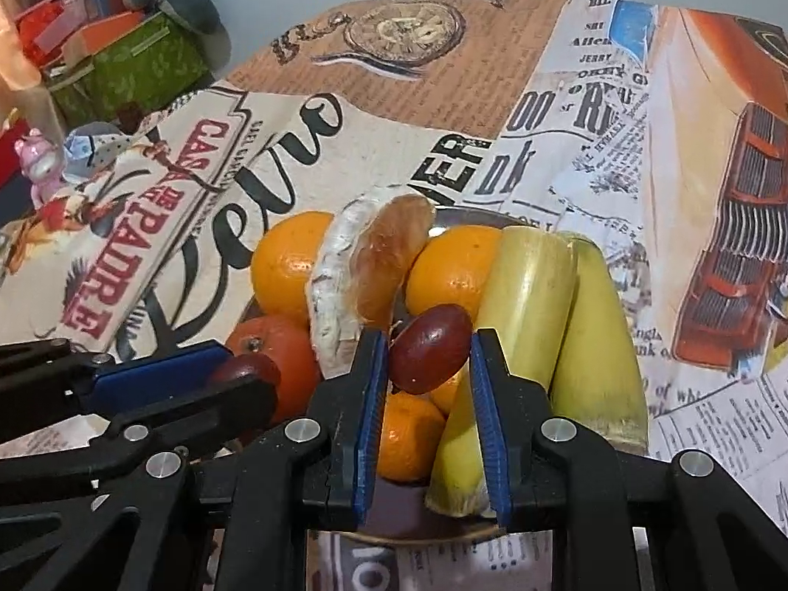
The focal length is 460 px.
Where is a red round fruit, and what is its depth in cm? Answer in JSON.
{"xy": [429, 349], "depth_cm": 11.5}
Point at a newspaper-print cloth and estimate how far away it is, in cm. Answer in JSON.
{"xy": [671, 136], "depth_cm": 29.8}
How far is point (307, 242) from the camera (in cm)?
21.4
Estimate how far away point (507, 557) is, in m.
0.146
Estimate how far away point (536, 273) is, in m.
0.163
